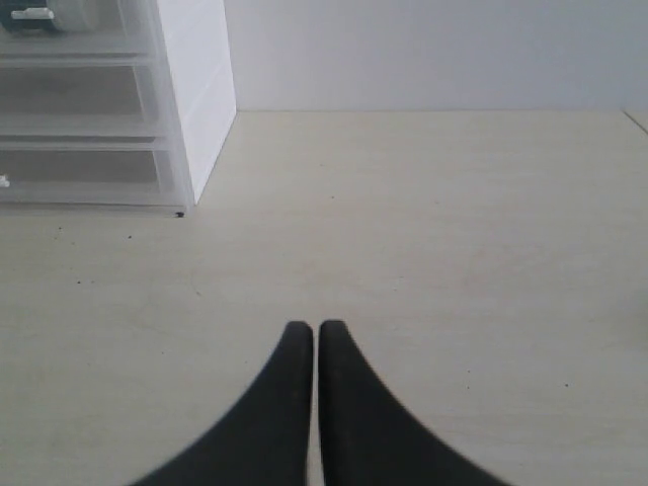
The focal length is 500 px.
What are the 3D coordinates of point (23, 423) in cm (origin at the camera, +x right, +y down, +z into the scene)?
(-17.9, 12.1, 30.2)

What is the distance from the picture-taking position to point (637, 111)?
0.65 meters

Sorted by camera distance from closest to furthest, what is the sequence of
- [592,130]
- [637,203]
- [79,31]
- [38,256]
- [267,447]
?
[267,447] → [79,31] → [38,256] → [637,203] → [592,130]

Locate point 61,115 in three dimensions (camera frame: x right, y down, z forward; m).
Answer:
(-0.228, -0.093, 0.440)

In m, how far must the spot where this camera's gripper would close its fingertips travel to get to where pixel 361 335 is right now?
0.24

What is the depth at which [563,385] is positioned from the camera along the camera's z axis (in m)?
0.32

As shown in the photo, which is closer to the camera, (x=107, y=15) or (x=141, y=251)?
(x=107, y=15)

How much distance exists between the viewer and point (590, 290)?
15.14 inches

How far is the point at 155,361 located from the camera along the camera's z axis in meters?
0.34

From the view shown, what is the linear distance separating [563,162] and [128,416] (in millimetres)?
486

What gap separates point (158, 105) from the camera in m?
0.43

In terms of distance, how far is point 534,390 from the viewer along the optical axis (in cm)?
31.3

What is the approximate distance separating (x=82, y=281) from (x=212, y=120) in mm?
223

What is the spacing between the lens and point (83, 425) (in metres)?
0.30

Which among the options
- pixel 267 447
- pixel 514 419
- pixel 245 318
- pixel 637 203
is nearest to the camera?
pixel 267 447

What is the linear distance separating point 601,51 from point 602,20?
0.120ft

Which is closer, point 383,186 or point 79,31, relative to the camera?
point 79,31

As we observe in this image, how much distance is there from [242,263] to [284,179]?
0.460 ft

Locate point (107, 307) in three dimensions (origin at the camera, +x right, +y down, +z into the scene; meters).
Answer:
(-0.162, 0.064, 0.380)

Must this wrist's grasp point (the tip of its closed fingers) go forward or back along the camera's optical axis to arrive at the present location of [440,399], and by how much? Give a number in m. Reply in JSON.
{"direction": "forward", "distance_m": 0.188}

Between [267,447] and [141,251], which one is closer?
[267,447]

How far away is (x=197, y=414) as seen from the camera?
303 millimetres

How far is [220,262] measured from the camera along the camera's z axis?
419 mm

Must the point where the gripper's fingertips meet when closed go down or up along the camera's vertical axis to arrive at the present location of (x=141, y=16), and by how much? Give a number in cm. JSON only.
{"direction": "up", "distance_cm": 19.0}

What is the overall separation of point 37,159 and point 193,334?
24.0 cm

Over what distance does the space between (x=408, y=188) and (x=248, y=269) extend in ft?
0.64

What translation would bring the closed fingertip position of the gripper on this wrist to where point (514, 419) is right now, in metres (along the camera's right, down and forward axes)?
(0.114, 0.084, 0.176)
